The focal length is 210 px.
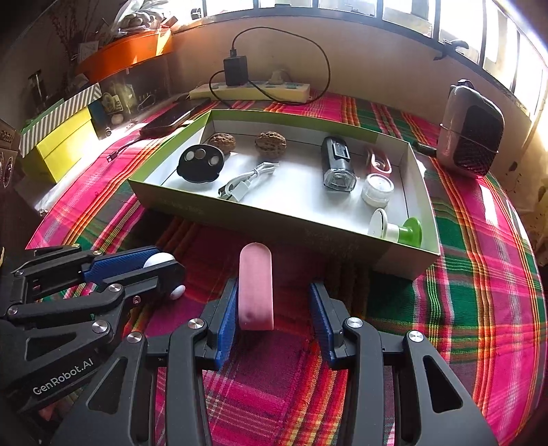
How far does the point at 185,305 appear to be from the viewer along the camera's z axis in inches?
4.73

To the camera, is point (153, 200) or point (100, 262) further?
point (153, 200)

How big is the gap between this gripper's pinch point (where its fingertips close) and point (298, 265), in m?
0.022

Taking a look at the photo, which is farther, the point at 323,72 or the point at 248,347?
the point at 323,72

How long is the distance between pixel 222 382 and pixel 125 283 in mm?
74

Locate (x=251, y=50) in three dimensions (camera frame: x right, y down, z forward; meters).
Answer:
(-0.049, -0.428, 0.364)

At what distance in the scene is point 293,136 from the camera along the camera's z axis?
22.4cm

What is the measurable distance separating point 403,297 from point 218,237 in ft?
0.457

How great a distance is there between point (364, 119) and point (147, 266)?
0.371 metres

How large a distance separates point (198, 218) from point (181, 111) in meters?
0.278

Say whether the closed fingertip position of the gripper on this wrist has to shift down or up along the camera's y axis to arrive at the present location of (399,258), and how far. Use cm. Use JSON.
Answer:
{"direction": "up", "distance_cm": 1.9}

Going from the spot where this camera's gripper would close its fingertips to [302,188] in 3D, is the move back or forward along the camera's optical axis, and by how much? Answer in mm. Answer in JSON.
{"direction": "forward", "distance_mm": 53}

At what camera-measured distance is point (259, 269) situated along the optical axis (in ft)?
0.359

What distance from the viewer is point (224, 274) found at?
5.26 inches

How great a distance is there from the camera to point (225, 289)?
104mm

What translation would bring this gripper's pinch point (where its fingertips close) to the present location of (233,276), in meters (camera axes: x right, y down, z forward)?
(-0.026, -0.007, 0.004)

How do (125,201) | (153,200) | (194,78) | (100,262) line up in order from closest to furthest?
(100,262), (153,200), (125,201), (194,78)

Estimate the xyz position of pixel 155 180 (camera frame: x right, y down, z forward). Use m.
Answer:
(-0.113, -0.048, 0.178)

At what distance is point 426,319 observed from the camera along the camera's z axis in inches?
4.18

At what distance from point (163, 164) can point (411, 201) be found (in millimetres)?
239

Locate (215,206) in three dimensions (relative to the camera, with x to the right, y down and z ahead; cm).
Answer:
(-3.6, -1.5, 13.1)

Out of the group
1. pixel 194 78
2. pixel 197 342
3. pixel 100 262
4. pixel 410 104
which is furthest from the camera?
pixel 194 78

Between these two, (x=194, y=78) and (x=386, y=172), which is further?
(x=194, y=78)

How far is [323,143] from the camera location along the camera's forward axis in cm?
20.5

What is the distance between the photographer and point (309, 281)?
13.0 cm

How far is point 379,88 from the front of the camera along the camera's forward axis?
1.164 ft

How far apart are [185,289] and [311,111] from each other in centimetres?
32.5
